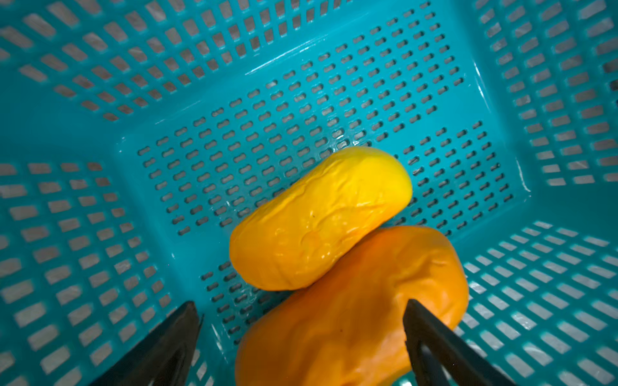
### Along the viewing direction, how far away is the point at (215, 325)?
Approximately 16.5 cm.

### How far away from the viewer does the point at (477, 340) sit?
Approximately 13.7 cm.

### How far is the point at (234, 107) from where the picture was taken?
Approximately 16.2 cm.

